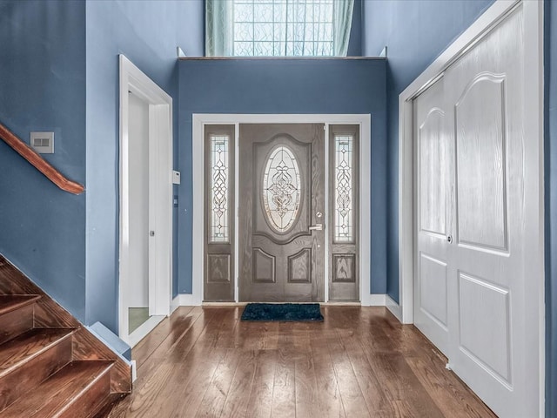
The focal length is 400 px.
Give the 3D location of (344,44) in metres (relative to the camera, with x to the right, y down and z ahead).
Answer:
(0.85, -2.13, 5.25)

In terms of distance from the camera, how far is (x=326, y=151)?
14.3 ft

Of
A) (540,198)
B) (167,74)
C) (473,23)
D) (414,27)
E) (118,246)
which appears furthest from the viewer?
(167,74)

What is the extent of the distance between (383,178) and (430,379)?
2.27 meters

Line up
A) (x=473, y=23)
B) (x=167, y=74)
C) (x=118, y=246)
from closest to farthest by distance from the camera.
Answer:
(x=473, y=23) → (x=118, y=246) → (x=167, y=74)

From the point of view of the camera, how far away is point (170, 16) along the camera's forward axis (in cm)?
397

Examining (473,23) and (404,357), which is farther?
(404,357)

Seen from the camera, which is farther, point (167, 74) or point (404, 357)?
point (167, 74)

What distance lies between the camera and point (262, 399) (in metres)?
2.24

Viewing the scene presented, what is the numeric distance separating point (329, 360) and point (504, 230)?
146cm

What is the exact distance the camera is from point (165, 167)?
388 cm

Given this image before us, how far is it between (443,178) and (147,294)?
2961mm

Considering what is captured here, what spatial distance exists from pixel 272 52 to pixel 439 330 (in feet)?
12.9

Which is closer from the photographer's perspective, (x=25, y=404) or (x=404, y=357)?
(x=25, y=404)

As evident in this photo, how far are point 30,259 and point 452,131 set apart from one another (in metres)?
2.70

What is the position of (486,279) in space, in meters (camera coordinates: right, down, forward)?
(1.12, 0.38, 2.18)

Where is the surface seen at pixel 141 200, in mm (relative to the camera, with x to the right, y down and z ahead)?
(-1343, -81, 3961)

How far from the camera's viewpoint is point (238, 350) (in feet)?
9.83

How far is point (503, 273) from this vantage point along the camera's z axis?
2.00 metres

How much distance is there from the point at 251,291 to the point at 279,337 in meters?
1.15

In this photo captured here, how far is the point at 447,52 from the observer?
8.43 ft

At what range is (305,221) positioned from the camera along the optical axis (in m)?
4.38

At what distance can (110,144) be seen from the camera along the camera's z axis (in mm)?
2664
